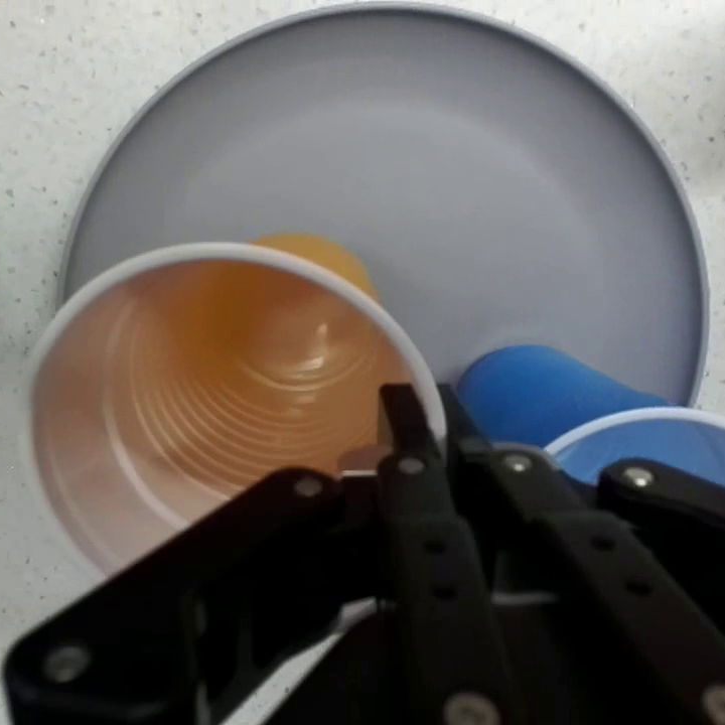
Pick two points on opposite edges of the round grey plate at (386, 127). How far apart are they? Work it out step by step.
Actual size ≈ 22.8 cm
Edge pixels: (130, 123), (701, 254)
Apparent size = √((701 - 130)² + (254 - 123)²) = 586 px
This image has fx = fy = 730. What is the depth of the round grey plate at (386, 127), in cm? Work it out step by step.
Distance from the camera = focal length · actual size / apparent size = 730 · 22.8 / 586 = 28.4 cm
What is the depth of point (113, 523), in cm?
19.5
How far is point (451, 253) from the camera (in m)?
0.303
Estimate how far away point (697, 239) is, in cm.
28.3
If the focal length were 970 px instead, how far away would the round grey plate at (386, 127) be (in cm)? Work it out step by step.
Distance from the camera = focal length · actual size / apparent size = 970 · 22.8 / 586 = 37.7 cm
